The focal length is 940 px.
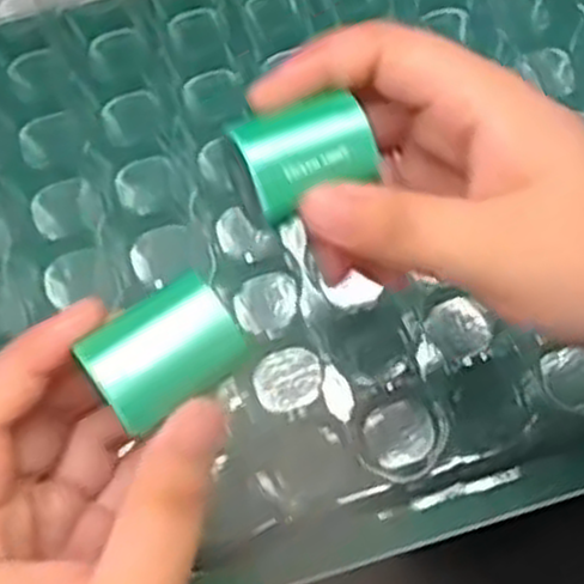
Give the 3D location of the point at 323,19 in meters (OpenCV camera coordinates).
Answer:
(0.016, -0.143, 0.480)

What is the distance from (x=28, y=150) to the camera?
1.538 ft

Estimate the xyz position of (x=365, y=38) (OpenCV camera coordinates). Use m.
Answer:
(0.020, -0.070, 0.254)

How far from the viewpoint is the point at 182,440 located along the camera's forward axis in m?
0.247

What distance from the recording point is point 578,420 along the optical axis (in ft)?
1.302

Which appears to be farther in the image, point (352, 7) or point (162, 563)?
point (352, 7)

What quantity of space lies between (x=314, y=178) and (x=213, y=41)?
9.77 inches

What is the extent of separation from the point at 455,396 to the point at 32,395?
211 mm

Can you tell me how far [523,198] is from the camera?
0.238 m

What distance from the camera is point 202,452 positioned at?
249 millimetres

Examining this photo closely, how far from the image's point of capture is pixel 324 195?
0.247 meters

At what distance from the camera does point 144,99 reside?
46.0cm

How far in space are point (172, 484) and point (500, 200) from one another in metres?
0.109

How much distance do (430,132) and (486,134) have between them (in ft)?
0.064

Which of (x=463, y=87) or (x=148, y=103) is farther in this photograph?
(x=148, y=103)

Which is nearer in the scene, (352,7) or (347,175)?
(347,175)

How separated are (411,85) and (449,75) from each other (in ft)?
0.036

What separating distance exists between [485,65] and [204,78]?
24.2cm

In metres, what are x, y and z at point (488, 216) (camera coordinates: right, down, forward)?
(0.051, -0.020, 0.238)

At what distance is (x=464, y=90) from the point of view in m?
0.251

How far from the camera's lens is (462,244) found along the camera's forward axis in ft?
0.783
